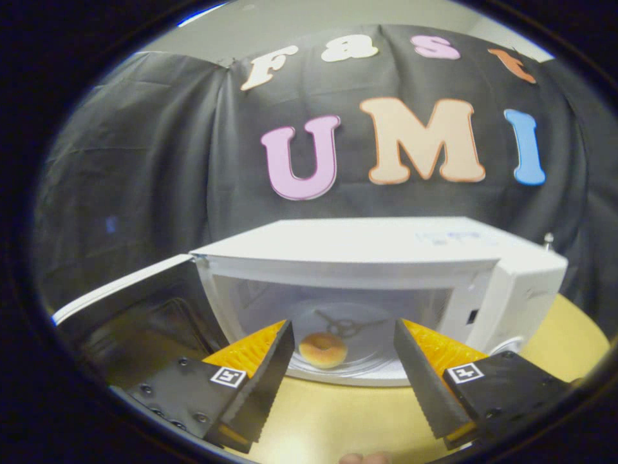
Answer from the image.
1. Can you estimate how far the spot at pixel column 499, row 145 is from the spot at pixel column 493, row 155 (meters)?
They're about 0.055 m apart.
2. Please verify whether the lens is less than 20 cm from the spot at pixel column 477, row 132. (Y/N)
N.
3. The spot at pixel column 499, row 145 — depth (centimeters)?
Roughly 39.2 cm.
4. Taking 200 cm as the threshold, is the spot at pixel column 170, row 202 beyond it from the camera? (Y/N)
N.
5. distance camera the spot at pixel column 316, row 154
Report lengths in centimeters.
The spot at pixel column 316, row 154 sits about 62.8 cm away.
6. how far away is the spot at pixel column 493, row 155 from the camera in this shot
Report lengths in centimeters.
Estimated at 41.3 cm.
